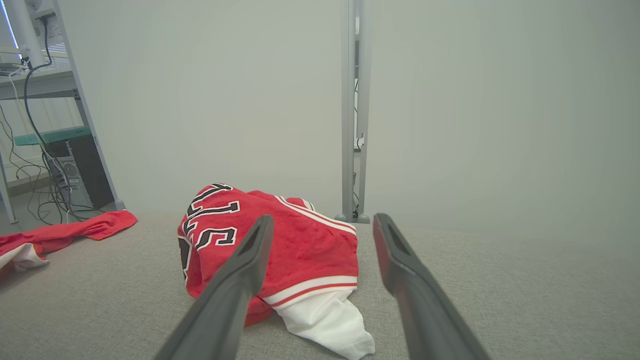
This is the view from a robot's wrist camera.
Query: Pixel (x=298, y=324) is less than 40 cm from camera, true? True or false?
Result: true
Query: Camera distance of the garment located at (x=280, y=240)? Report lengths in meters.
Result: 0.258 m
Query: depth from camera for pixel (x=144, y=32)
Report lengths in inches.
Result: 29.2 in
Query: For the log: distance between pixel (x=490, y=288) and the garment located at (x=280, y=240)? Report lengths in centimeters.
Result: 26.1 cm
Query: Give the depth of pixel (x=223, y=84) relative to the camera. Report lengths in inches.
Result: 29.5 in
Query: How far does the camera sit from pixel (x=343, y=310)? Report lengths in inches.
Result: 9.5 in
